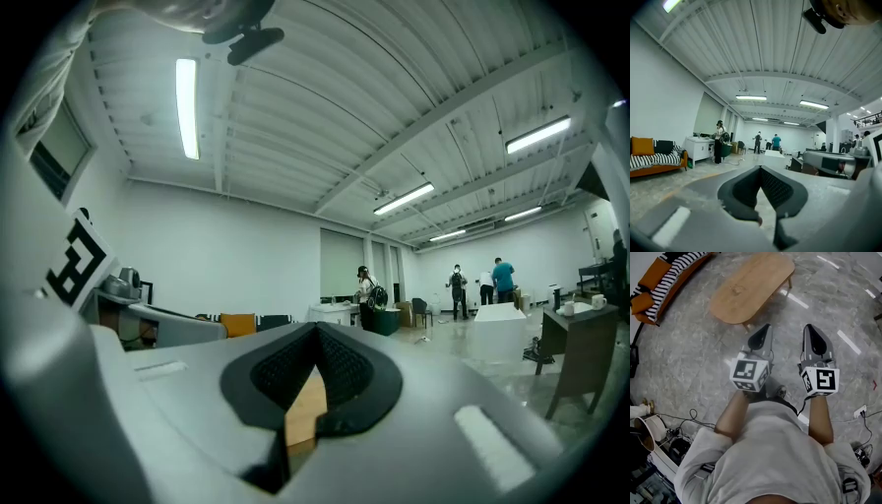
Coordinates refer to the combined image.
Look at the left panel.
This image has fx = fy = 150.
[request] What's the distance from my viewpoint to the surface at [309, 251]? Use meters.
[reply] 3.000m from the camera.
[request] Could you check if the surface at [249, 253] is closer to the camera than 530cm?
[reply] Yep.
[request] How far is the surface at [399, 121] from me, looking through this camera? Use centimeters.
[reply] About 120.1cm.
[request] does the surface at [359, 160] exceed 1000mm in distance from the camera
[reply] Yep.
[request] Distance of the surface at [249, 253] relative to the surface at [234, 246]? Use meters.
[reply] roughly 0.275m
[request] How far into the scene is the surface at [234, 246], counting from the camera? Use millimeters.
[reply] I'd say 2307mm.
